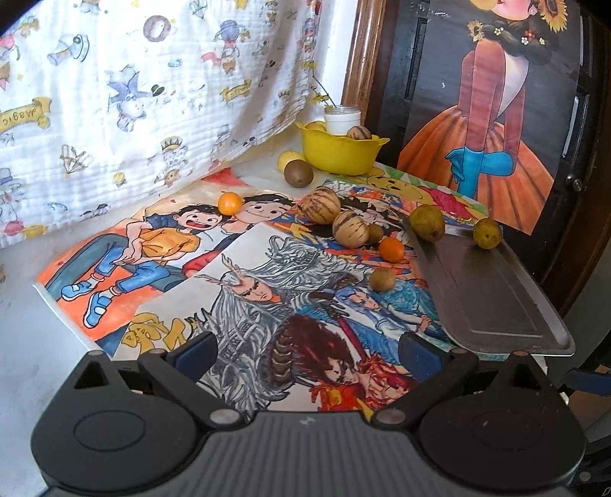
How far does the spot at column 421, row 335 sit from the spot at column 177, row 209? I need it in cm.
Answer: 35.1cm.
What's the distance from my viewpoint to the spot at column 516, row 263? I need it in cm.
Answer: 37.2cm.
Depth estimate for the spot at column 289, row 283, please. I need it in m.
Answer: 0.280m.
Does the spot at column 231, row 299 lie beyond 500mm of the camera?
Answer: No.
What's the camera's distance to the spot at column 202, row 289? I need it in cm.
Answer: 24.6cm.
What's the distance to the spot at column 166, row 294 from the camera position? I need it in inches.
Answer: 8.9in.
